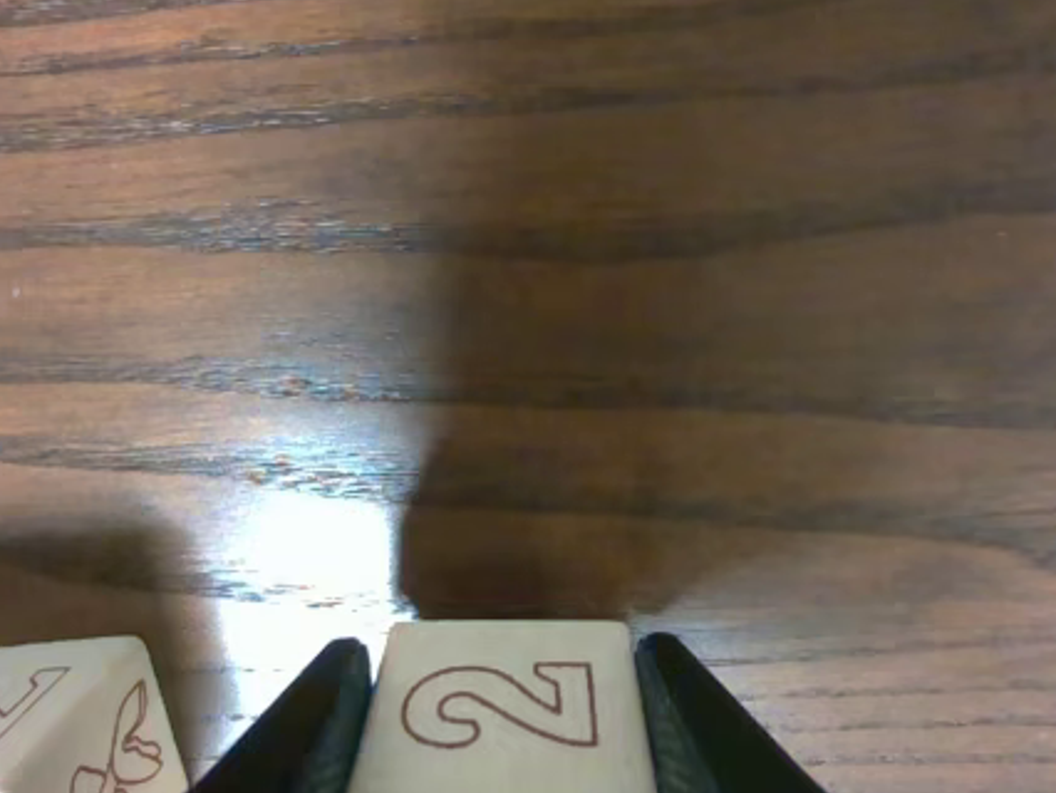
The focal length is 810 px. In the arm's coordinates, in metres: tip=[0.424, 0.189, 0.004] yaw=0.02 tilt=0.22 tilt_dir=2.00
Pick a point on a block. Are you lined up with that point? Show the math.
Block: at (506, 757)
Where the gripper would land: (489, 698)
Error right in the picture ≈ 0.003 m
Error up in the picture ≈ 0.005 m (as if seen from straight overhead; perspective puts the point's pixel below the landing spot)
Picture right, in the arm's axes = (cos(yaw), sin(yaw)) = (cos(0.02), sin(0.02)) = (1.000, 0.020)
Picture up, in the arm's axes = (-sin(yaw), cos(yaw)) = (-0.020, 1.000)
Move = error right × picture right + error up × picture up = 0.003 × (1.000, 0.020) + 0.005 × (-0.020, 1.000) = (0.003, 0.005) m
Goal = tip + move = (0.424, 0.189) + (0.003, 0.005) = (0.427, 0.194) m
Distance to move = √(0.003² + 0.005²) = 0.006 m
Lined up (within 0.02 m)? 0.006 < 0.02, so yes
